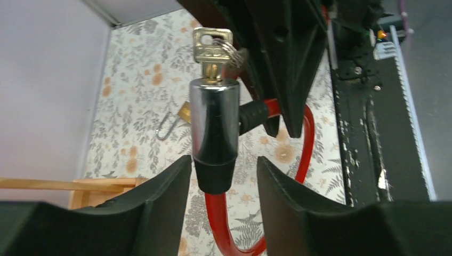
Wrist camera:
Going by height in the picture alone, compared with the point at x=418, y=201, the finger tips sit higher.
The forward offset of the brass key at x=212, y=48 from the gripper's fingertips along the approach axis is 0.9 centimetres.
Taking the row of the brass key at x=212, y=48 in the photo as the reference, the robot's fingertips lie below it.
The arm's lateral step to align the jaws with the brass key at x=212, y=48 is 0.4 centimetres to the left.
